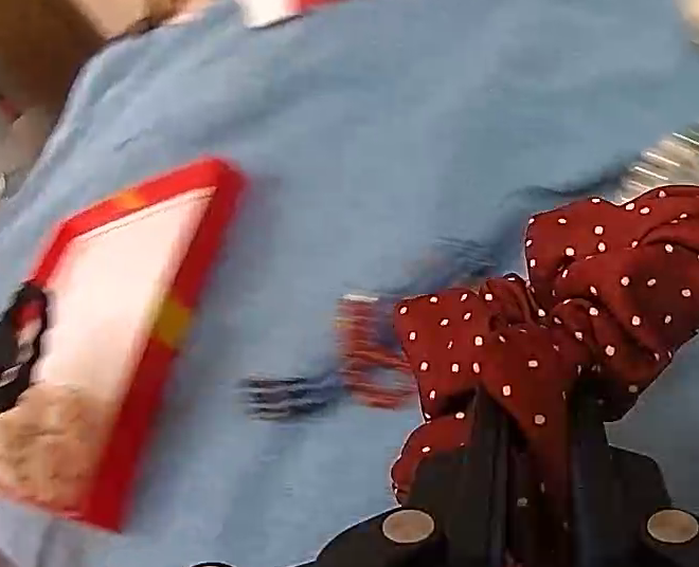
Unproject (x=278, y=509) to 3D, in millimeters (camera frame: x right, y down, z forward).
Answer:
(-36, 100, 279)

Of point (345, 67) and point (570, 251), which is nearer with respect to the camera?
point (570, 251)

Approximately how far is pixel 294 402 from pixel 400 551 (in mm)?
239

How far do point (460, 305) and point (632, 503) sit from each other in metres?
0.063

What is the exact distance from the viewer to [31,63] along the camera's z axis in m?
1.249

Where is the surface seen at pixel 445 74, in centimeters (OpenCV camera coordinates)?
(5.7, -13.1, 39.0)

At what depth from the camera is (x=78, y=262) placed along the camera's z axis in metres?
0.576

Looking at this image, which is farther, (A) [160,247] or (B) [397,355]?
(A) [160,247]

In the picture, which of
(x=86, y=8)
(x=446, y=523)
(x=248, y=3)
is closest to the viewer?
(x=446, y=523)

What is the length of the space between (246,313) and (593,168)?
0.211m

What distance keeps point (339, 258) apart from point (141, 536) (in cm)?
19.0

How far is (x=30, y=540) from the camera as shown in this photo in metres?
0.393

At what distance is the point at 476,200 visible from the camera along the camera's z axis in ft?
1.026

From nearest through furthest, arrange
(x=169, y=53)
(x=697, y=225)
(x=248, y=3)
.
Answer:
(x=697, y=225)
(x=248, y=3)
(x=169, y=53)

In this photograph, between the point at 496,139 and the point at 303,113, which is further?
the point at 303,113

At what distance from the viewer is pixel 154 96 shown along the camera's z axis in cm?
75.1

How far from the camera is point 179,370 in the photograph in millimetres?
389

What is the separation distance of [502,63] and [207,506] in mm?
292

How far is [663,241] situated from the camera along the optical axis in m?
0.118

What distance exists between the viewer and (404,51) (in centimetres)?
44.2

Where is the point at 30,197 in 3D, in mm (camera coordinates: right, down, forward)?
(-472, -110, 859)

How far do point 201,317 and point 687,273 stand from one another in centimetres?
33.4

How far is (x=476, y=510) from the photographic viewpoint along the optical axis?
0.080 m
